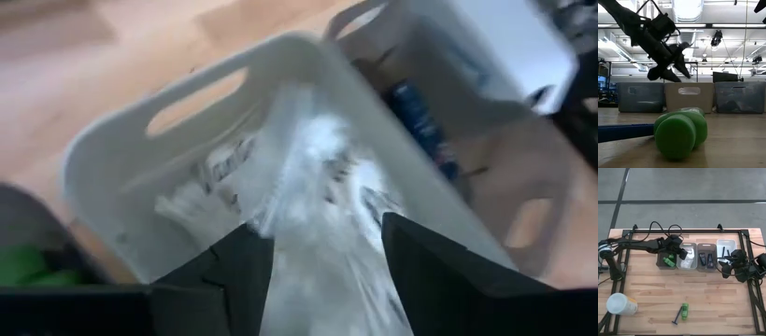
How far should the end effector advance along its axis to be level with the packet bin @ (113,159) (cm)? Tell me briefly. -> About 1.5 cm.
How far should the end effector advance along its axis to be level with the packets @ (318,177) (cm)? Tell me briefly. -> About 5.3 cm.
What would it take, sideways and vertically, for the arm to point at the packet bin @ (113,159) (cm)? Answer in a sentence. -> The move is 8.4 cm to the left and 1.9 cm up.
